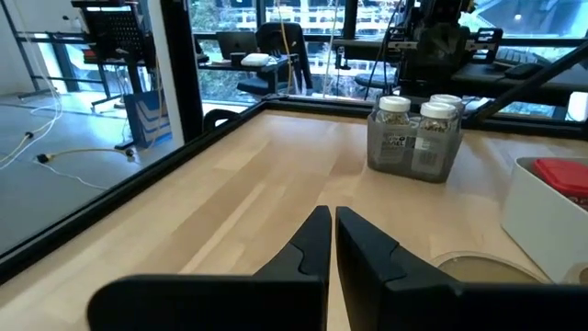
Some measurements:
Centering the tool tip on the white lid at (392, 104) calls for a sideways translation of 12.8 centimetres to the right.
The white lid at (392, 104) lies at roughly 43.2 centimetres from the camera.
